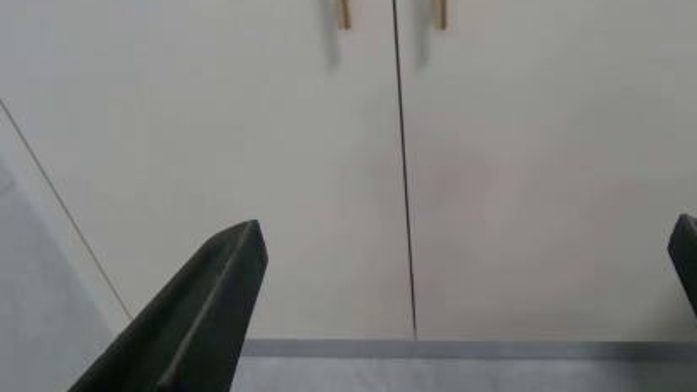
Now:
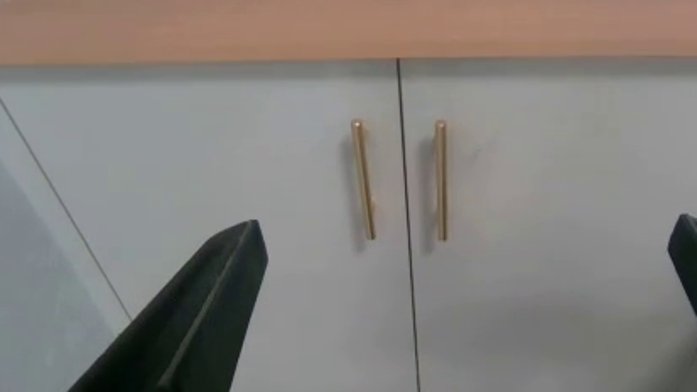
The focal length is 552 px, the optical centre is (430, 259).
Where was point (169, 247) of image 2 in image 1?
[87, 57]
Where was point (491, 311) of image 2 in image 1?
[503, 163]
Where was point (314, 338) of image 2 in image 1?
[282, 207]
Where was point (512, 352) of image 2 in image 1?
[527, 228]
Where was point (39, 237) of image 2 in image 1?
out of view
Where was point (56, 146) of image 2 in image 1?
out of view
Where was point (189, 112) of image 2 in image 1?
out of view
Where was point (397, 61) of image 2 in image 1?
out of view
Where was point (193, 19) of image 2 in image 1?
out of view
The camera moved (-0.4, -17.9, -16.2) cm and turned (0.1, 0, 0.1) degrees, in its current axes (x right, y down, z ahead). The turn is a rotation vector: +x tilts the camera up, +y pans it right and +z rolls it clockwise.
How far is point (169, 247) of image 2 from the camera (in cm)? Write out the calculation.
Match in image 1: (87, 57)
Lens distortion: small
Without the rotation = (87, 57) rotated by (-0.1, 0, -0.1) degrees = (87, 59)
Disparity in y = 59 - 247 = -188 px
Pixels from centre = 59 - 259 = -200 px
Depth = (focal length · move down - pixels from centre · move ahead) / disparity = (552 · (-17.9) - (-200) · (-16.2)) / (-188) = (-9880.8 - 3240) / (-188) = -13120.8 / (-188) = 69.8 cm
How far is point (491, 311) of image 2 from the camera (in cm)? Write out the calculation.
Match in image 1: (503, 163)
Lens distortion: small
Without the rotation = (503, 163) rotated by (-0.1, 0, -0.1) degrees = (503, 164)
Disparity in y = 164 - 311 = -147 px
Pixels from centre = 164 - 259 = -95 px
Depth = (focal length · move down - pixels from centre · move ahead) / disparity = (552 · (-17.9) - (-95) · (-16.2)) / (-147) = (-9880.8 - 1539) / (-147) = -11419.8 / (-147) = 77.7 cm
